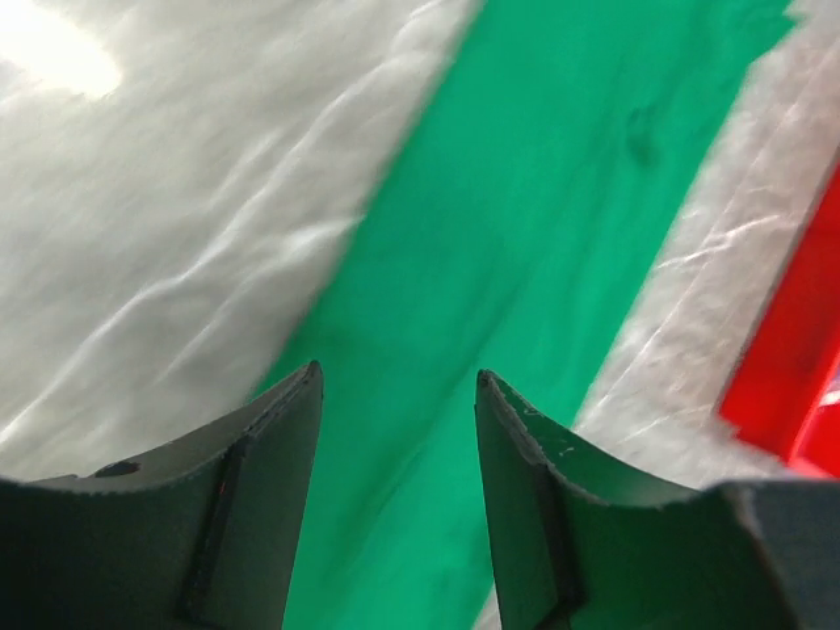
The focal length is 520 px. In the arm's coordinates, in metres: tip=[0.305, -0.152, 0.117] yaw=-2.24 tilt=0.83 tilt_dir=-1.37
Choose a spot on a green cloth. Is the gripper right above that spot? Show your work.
Green cloth: pixel (508, 239)
Spot straight below the gripper: (273, 304)
Offset right in the image ~ 0.130 m
Offset up in the image ~ 0.023 m
Image right, in the arm's axes = (cos(yaw), sin(yaw)) = (cos(-2.24), sin(-2.24)) = (-0.620, -0.784)
Image up, in the arm's axes = (-sin(yaw), cos(yaw)) = (0.784, -0.620)
Move = offset right * image right + offset up * image up = 0.130 * (-0.620, -0.784) + 0.023 * (0.784, -0.620) = (-0.063, -0.116) m
New position = tip + move = (0.305, -0.152) + (-0.063, -0.116) = (0.242, -0.268) m
Distance to move = sqrt((-0.063)**2 + (-0.116)**2) = 0.132 m
Lined up (within 0.02 m)? 0.132 >= 0.02, so no
